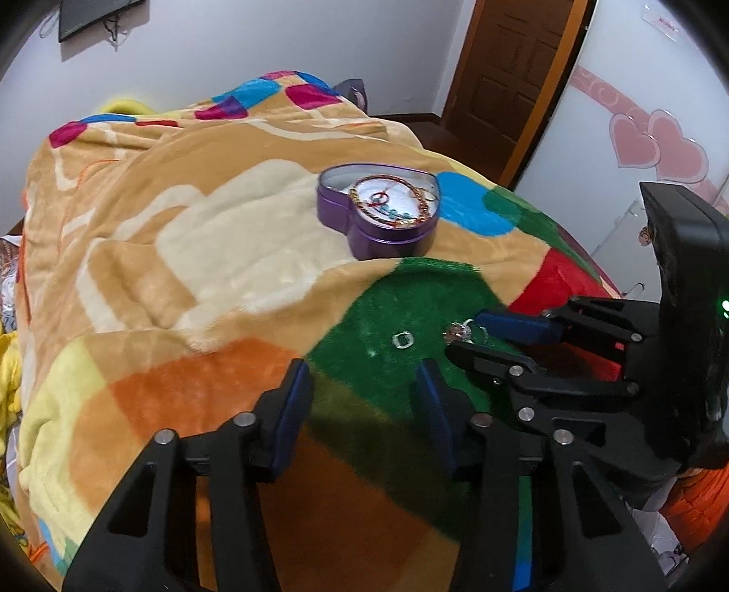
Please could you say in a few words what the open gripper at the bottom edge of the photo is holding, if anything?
Nothing, it is empty
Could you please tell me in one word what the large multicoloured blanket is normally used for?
Warmth
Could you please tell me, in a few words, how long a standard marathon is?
About 42.2 kilometres
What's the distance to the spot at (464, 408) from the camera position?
85mm
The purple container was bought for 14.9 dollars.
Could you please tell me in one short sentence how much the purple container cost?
The purple container cost 14.9 dollars.
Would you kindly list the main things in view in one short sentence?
There is a colourful blanket, a purple container with small items inside, small shiny items, black robot grippers, a brown door and pink heart decorations.
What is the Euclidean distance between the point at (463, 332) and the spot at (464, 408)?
82mm
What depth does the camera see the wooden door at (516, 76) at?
1159mm
